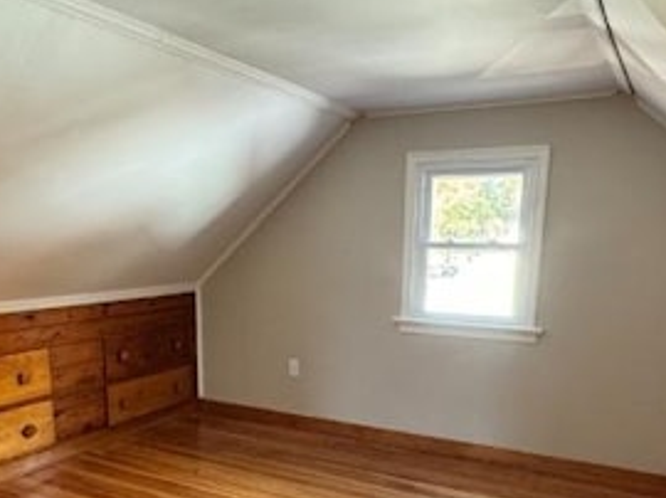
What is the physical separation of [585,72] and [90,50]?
6.37 feet

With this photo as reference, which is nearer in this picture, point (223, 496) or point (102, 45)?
point (102, 45)

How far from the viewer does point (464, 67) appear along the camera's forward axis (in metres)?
2.77

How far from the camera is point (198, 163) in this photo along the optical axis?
3108 mm

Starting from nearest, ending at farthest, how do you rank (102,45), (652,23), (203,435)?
(652,23), (102,45), (203,435)

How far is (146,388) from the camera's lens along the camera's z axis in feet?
13.4

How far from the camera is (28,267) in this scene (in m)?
3.05

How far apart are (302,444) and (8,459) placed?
5.31ft

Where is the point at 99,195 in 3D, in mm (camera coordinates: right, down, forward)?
(-1001, -193, 2850)

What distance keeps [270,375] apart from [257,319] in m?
0.38

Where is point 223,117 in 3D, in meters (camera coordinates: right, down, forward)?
(-0.47, -0.51, 2.89)

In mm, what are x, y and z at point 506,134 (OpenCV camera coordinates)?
(866, -524, 3465)

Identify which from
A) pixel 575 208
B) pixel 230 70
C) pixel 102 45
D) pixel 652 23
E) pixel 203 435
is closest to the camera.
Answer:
pixel 652 23

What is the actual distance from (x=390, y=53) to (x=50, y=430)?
2.60m

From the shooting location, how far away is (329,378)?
396cm

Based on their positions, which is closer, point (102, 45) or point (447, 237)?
point (102, 45)

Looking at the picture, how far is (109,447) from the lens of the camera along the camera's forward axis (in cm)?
362

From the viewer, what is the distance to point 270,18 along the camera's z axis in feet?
7.07

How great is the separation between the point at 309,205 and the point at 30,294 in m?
1.64

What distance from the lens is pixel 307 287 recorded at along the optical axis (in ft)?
13.2

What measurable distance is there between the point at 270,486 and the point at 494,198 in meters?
1.89

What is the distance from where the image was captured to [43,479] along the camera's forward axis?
3.13m

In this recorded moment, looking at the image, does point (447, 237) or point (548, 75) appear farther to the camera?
point (447, 237)
